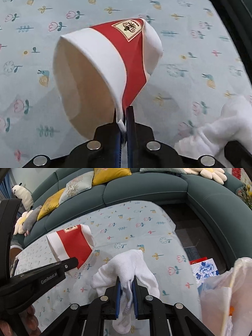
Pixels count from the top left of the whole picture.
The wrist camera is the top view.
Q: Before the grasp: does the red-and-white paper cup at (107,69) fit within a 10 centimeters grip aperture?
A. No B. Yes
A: B.
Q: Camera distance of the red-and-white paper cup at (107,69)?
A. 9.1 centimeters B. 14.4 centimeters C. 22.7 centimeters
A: A.
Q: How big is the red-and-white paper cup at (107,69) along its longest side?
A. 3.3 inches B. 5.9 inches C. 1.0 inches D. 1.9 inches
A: A.
